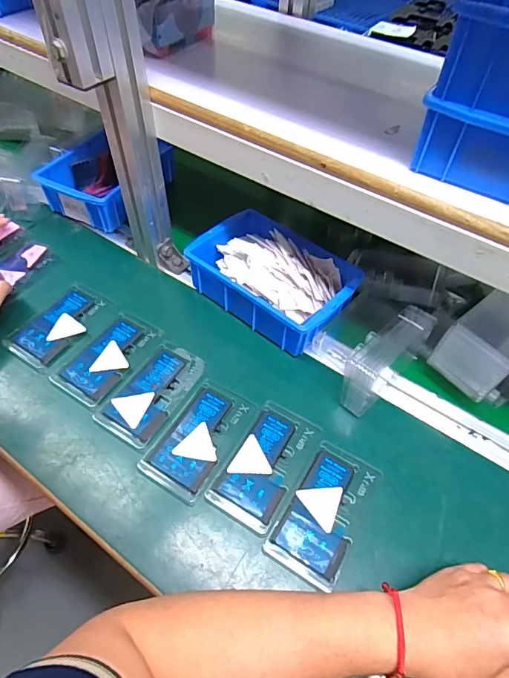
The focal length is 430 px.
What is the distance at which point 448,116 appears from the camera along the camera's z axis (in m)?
0.329

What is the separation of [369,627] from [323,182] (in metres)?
0.382

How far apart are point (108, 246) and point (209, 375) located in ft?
0.940

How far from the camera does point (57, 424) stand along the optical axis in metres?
0.466

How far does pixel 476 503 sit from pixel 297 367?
23.6cm

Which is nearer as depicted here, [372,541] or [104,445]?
[372,541]

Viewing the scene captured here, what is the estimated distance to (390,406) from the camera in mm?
495

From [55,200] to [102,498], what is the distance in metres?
0.464

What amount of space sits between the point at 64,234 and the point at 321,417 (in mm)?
474

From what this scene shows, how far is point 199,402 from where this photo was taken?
48.4 cm

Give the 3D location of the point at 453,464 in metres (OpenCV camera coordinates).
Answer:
(0.212, 0.134, 0.453)

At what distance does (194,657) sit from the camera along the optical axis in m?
0.302

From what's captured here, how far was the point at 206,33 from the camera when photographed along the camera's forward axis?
0.544 metres

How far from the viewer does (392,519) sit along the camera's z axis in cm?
41.5

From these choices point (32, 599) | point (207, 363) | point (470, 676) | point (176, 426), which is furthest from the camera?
point (32, 599)

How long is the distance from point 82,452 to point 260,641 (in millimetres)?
251

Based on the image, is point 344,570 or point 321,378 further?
point 321,378

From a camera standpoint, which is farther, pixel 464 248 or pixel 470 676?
pixel 464 248

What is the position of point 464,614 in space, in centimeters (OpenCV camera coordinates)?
(15.3, 20.1, 31.1)

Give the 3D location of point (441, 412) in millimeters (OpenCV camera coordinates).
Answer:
(219, 87, 500)

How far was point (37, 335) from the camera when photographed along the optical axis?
53.4 centimetres

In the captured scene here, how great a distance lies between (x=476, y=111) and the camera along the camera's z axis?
318mm

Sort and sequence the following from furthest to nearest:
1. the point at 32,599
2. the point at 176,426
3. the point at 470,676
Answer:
the point at 32,599
the point at 176,426
the point at 470,676
